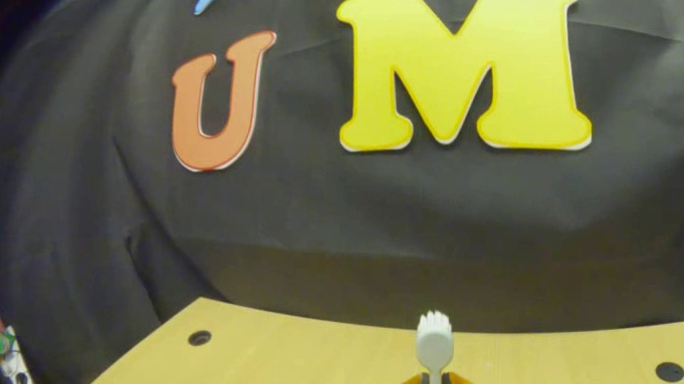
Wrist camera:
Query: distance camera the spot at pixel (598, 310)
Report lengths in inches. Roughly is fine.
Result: Somewhere near 14 in.
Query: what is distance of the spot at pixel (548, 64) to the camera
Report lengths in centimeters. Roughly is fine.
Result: The depth is 34 cm.
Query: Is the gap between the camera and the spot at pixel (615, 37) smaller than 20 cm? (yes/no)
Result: No
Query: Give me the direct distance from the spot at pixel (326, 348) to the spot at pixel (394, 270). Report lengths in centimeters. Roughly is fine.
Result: Just about 19 cm.
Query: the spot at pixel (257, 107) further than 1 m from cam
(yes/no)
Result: No
